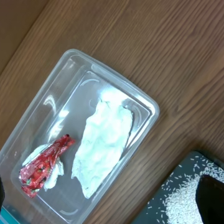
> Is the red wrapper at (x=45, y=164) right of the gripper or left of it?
The answer is left.
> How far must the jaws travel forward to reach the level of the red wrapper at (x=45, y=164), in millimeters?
About 248mm along the axis.
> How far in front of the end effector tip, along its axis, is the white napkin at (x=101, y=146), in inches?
10.4in from the fingertips.
